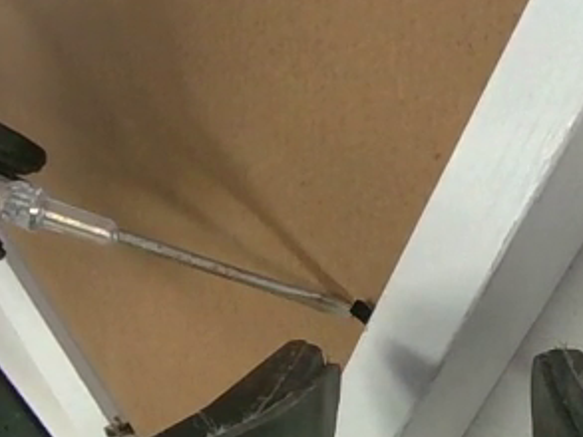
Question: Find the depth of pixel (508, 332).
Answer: 15.8 centimeters

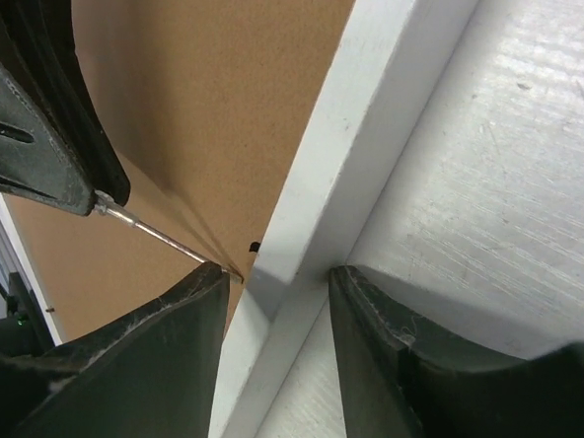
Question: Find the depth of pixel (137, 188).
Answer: 23.5 centimeters

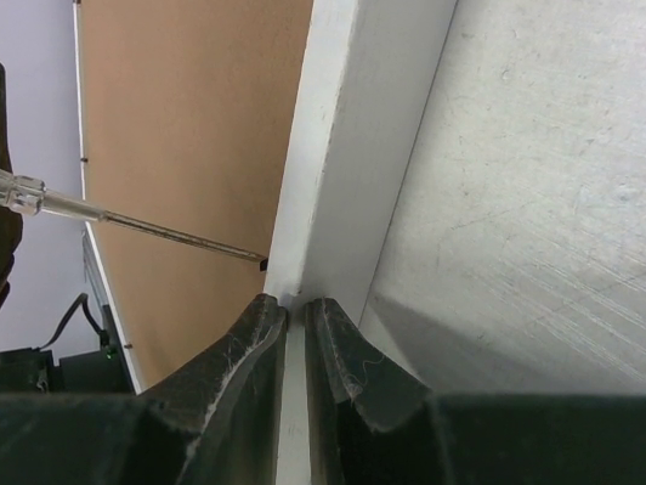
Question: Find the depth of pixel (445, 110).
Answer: 12.2 centimeters

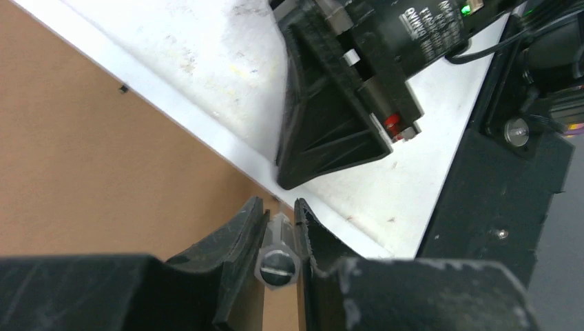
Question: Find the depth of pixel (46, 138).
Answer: 18.6 centimeters

